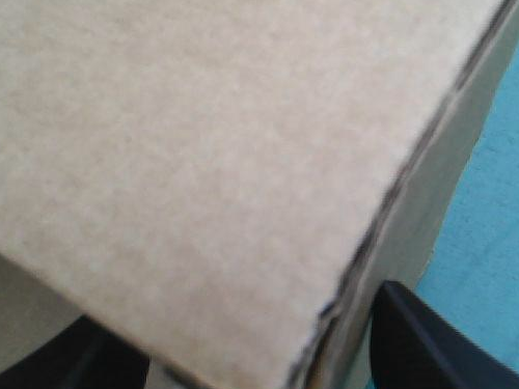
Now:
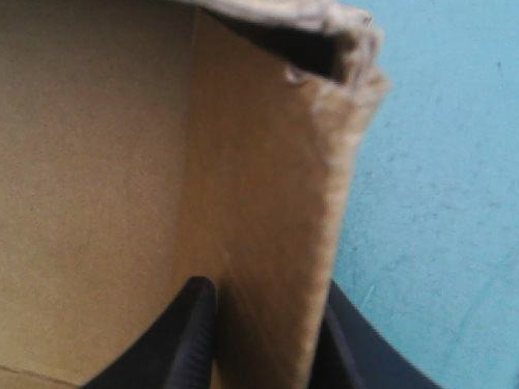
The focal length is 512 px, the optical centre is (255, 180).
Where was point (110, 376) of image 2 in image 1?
on the gripper
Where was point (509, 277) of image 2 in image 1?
out of view
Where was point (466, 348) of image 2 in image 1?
[485, 272]
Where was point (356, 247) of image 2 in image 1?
hidden
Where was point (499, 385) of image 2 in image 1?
[512, 310]
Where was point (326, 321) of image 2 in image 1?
on the gripper
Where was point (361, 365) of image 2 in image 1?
on the gripper
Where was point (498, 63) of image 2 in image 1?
out of view
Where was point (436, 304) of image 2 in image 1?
[463, 229]
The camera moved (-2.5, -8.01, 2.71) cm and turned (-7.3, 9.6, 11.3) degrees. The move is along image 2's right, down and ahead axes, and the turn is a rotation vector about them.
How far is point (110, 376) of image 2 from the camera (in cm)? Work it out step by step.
Same point in image 1: it moves with the camera, so can't triangulate
Depth ≈ 7.8 cm
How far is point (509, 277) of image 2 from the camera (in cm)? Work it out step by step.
Same point in image 1: out of view, so can't triangulate
Depth ≈ 23.2 cm
